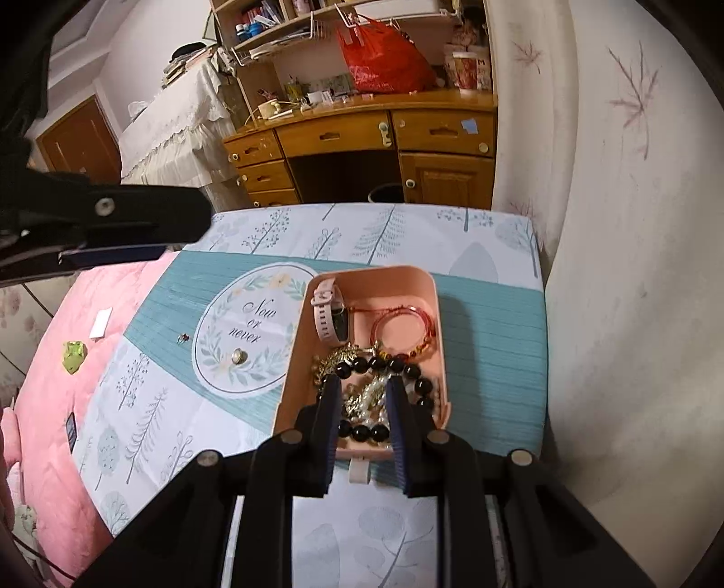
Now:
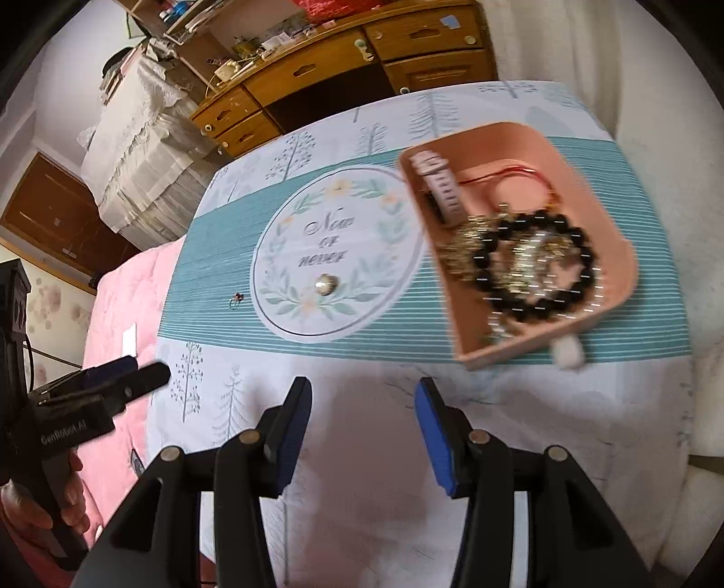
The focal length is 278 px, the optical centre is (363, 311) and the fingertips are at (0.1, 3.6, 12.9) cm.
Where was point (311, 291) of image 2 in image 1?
[228, 357]
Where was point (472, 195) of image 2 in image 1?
[364, 323]
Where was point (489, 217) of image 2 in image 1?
[361, 348]
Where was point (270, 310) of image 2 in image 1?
[200, 358]
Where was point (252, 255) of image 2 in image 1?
[205, 309]
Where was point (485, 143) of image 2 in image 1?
[392, 281]
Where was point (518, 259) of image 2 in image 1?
[364, 390]
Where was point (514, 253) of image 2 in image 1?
[367, 383]
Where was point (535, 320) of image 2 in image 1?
[355, 439]
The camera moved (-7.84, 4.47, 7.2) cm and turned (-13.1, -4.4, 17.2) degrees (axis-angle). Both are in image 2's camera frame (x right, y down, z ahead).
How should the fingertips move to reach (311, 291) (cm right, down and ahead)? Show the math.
Match in image 1: (228, 357)
Lens distortion: too large to triangulate
Estimated depth ≈ 25.4 cm
Right of the camera = (x - centre x) * depth / focal length = (311 - 363) * 25.4 / 278 = -4.8 cm
Down from the camera = (y - centre y) * depth / focal length = (291 - 311) * 25.4 / 278 = -1.8 cm
From the fingertips = (right, down, depth) - fingertips = (-4.8, -1.8, 25.4) - (0.1, 3.6, 12.9) = (-4.9, -5.4, 12.5) cm
Is that point where the fingertips would close? no
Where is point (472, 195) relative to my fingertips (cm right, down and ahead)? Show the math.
Match in image 1: (364, 323)
Lens distortion: too large to triangulate
Estimated depth ≈ 21.2 cm
Right of the camera ≈ 9.4 cm
Down from the camera ≈ -10.1 cm
From the fingertips = (right, down, depth) - fingertips = (9.4, -10.1, 21.2) - (0.1, 3.6, 12.9) = (9.3, -13.7, 8.3) cm
Is that point where the fingertips would close? no
